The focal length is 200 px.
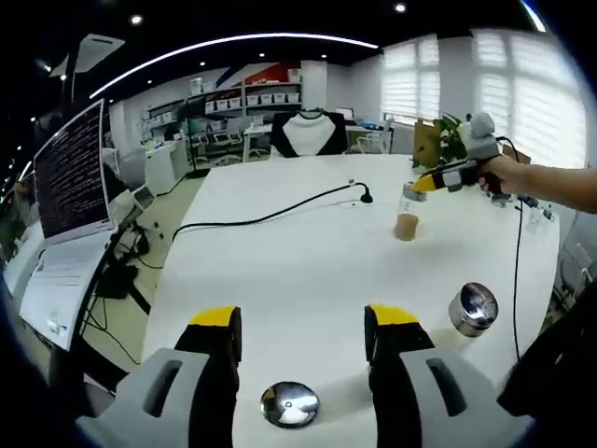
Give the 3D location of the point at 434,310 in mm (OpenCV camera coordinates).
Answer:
(209, 142, 245)

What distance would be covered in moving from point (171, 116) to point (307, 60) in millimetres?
3644

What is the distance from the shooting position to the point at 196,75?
3.289m

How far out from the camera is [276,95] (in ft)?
12.906

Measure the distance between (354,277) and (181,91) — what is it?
18.036 ft

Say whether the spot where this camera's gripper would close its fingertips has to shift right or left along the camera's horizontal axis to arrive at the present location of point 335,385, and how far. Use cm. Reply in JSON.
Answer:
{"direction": "right", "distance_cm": 3.8}

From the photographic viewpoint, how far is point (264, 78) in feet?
12.483

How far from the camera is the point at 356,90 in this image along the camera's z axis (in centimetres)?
403.8

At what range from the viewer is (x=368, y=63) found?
324.3 cm

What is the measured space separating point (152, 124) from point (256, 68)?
2976 mm

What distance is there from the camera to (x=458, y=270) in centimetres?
31.0

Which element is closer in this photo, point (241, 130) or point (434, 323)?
point (434, 323)

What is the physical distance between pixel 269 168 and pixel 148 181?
271.4 cm

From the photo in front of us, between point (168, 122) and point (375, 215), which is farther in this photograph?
point (168, 122)

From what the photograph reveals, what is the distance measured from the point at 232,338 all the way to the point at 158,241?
216.8 cm

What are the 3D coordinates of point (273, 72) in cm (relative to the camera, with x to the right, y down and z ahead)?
(-77.4, -369.8, 376.0)

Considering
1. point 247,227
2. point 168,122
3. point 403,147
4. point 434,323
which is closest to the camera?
point 434,323

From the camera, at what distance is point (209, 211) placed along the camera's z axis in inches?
20.72

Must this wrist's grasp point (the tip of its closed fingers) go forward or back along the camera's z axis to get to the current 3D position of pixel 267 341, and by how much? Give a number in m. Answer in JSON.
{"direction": "forward", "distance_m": 0.100}

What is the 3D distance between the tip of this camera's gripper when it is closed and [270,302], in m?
0.180

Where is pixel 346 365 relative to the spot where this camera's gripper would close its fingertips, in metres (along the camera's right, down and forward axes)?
(0.054, 0.127, 0.069)

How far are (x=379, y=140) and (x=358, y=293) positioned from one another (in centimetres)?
266.6

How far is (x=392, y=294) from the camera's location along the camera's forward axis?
284 mm

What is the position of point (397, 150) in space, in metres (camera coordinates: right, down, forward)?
(1.289, -0.999, 2.390)

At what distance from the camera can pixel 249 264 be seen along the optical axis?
350mm

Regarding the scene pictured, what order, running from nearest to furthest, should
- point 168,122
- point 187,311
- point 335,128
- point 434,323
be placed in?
point 434,323
point 187,311
point 335,128
point 168,122

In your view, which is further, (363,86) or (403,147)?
(363,86)
